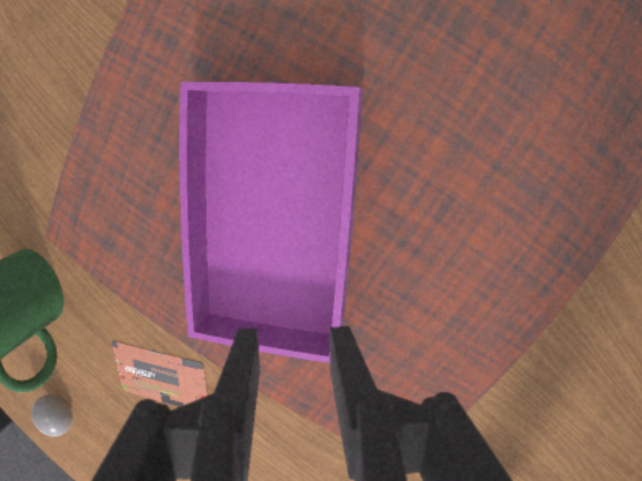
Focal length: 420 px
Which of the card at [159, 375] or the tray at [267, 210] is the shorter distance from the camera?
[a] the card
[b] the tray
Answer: b
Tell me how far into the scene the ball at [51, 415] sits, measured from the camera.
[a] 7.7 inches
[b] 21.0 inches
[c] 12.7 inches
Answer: c
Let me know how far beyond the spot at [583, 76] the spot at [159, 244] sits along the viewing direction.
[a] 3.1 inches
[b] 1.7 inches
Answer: a
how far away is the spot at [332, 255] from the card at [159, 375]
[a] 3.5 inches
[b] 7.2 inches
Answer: b
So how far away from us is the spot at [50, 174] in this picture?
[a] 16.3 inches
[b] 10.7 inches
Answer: b
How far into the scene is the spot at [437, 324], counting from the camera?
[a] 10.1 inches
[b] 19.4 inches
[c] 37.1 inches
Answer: a
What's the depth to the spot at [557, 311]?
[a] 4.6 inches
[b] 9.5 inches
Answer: b
